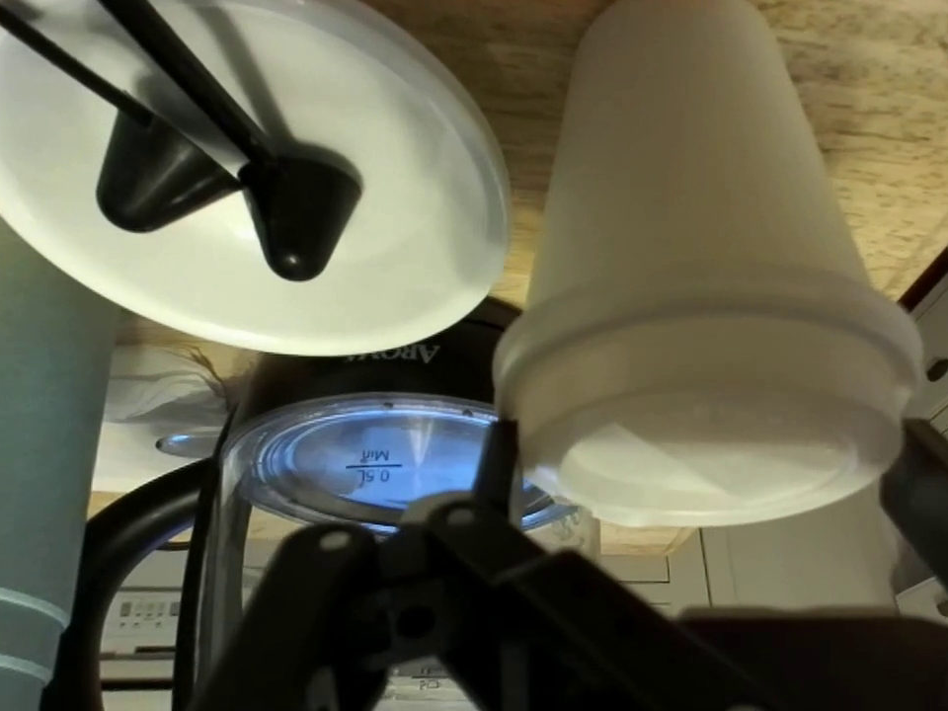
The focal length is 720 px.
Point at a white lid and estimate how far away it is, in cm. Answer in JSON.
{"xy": [716, 385], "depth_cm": 12.1}
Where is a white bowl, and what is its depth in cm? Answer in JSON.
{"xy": [409, 228], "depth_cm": 24.7}
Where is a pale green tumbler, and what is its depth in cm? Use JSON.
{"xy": [14, 425], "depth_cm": 21.5}
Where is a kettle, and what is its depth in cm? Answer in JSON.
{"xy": [378, 463], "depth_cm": 29.7}
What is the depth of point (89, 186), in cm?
21.2
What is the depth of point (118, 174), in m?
0.199
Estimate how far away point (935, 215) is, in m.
0.269
